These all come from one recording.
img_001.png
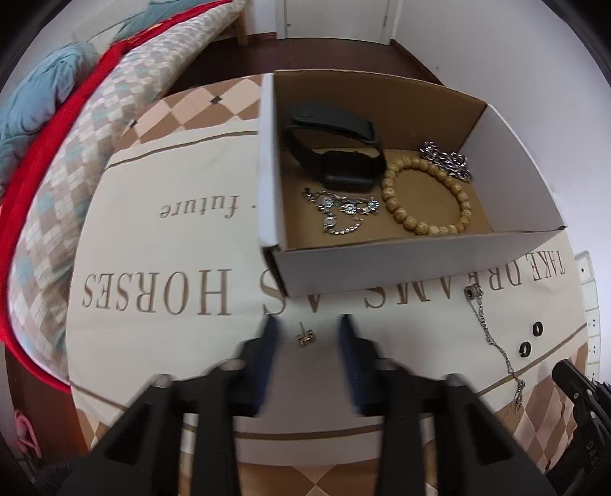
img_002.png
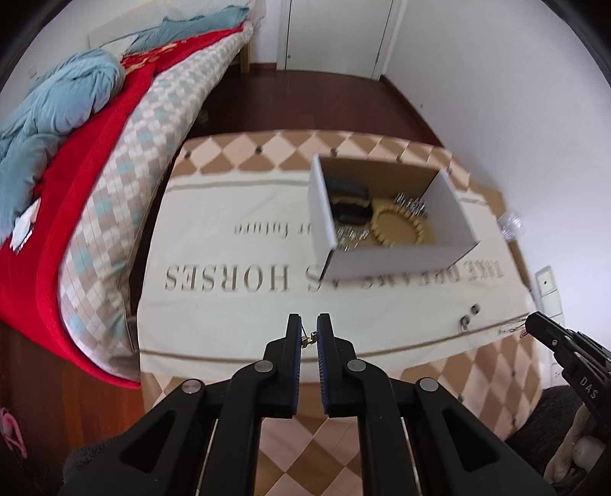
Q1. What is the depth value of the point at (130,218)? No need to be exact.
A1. 29 cm

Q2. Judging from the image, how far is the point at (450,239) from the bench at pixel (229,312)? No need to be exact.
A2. 28 cm

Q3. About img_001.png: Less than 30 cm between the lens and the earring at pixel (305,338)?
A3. yes

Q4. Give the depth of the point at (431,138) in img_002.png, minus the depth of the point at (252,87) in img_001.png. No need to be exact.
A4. 97 cm

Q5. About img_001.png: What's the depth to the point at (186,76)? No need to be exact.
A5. 105 cm

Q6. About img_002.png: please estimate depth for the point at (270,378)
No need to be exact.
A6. 7 cm

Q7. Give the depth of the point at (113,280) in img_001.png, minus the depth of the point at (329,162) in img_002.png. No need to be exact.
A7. -12 cm

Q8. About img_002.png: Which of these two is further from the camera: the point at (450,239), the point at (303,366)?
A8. the point at (450,239)

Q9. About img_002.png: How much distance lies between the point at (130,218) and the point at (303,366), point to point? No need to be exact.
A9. 33 cm

